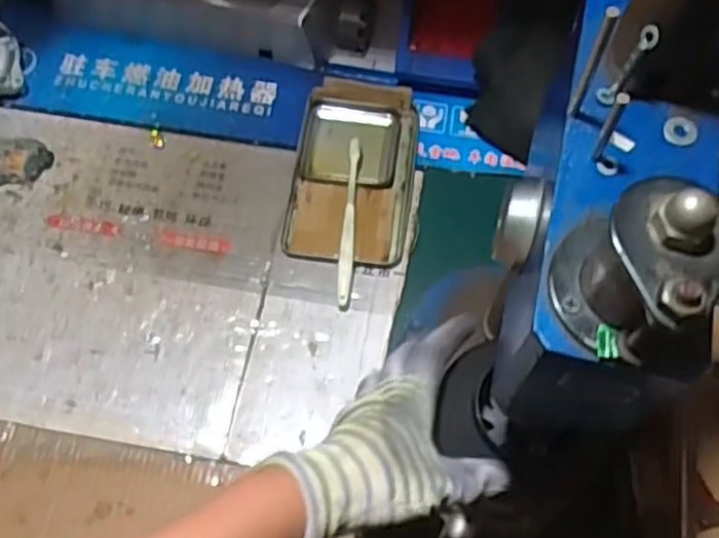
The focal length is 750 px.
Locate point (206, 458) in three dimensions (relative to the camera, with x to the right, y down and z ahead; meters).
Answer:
(-0.131, 0.162, 0.642)

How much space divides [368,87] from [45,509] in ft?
1.648

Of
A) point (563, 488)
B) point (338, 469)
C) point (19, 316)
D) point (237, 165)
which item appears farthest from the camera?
point (237, 165)

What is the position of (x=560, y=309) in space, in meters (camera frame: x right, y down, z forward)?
(0.077, 0.016, 0.288)

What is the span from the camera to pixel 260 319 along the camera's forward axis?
0.696 m

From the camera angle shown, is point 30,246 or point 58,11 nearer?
point 30,246

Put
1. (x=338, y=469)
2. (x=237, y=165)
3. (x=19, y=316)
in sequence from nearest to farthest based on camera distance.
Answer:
(x=338, y=469) < (x=19, y=316) < (x=237, y=165)

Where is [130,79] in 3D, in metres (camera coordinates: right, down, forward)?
(-0.249, -0.206, 0.817)

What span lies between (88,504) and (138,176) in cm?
32.3

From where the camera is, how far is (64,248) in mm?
722

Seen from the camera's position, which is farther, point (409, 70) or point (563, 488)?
point (409, 70)

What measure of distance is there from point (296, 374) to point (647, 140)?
423mm

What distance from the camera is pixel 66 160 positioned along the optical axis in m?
0.769

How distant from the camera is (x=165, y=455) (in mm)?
641

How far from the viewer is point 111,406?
66.2 cm

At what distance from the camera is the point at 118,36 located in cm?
82.9

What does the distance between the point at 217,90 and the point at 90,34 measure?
157 millimetres

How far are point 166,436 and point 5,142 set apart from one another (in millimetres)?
363

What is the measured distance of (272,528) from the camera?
35.7 cm

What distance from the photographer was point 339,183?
754 millimetres

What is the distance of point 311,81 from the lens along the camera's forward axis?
821mm

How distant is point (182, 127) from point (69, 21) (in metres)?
0.184

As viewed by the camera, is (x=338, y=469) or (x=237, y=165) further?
(x=237, y=165)
